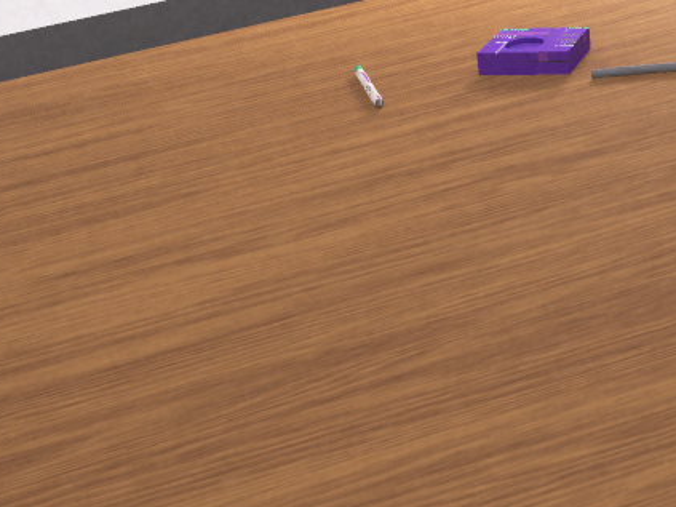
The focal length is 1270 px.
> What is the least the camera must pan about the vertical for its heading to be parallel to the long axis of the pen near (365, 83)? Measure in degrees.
4
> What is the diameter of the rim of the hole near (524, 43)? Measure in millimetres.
30
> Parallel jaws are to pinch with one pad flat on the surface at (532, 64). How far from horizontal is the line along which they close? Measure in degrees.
0
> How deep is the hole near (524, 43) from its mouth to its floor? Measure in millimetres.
4
